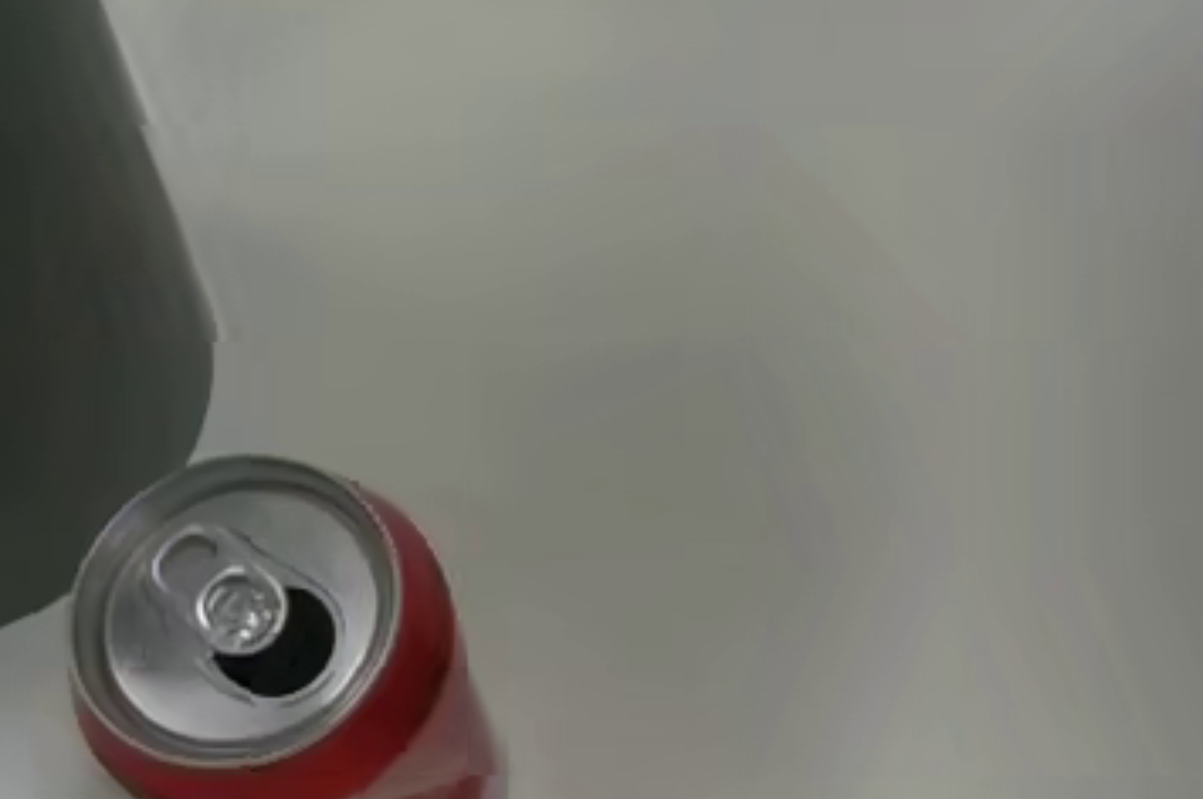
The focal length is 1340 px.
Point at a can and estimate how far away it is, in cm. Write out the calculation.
Location: (306, 688)
Endpoints: (95, 755), (461, 641)
Size in the image = √((461 − 95)² + (755 − 641)²) = 383 px
Physical size ≈ 6.1 cm
Distance = focal length × physical size ÷ size in the image = 1340 × 6.1 ÷ 383 = 21.3 cm
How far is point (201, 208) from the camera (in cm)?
40.7
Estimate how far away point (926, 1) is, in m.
0.439
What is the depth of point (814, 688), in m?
0.338
